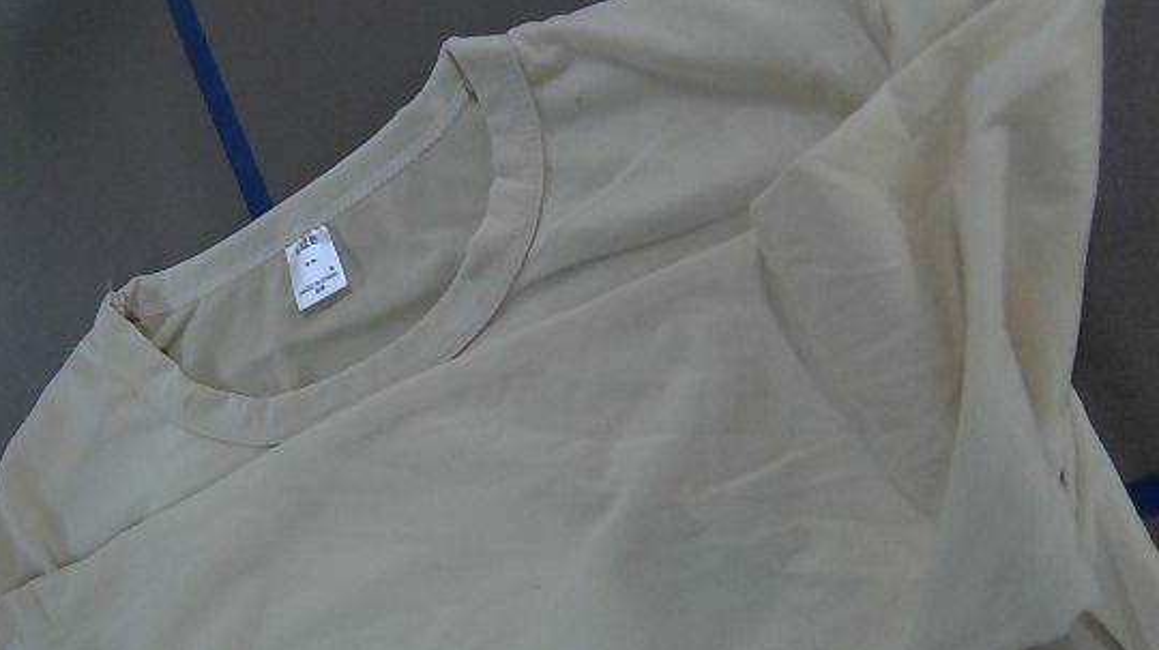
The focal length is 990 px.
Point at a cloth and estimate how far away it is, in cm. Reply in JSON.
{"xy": [679, 423], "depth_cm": 29.7}
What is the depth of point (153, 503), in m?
0.377
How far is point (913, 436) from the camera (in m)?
0.248
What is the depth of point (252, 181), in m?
0.365
